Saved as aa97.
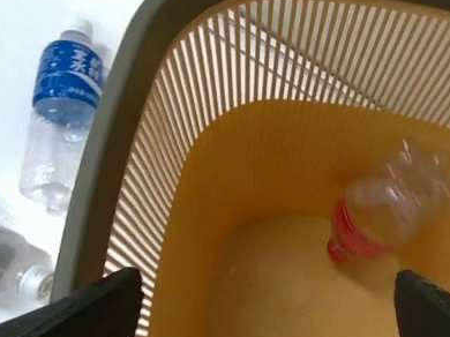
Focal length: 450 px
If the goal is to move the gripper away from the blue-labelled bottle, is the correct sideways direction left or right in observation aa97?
right
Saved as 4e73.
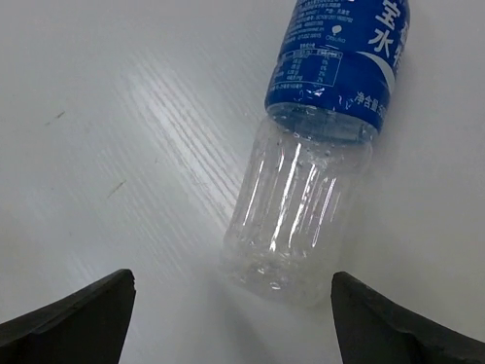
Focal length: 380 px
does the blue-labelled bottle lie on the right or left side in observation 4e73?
right
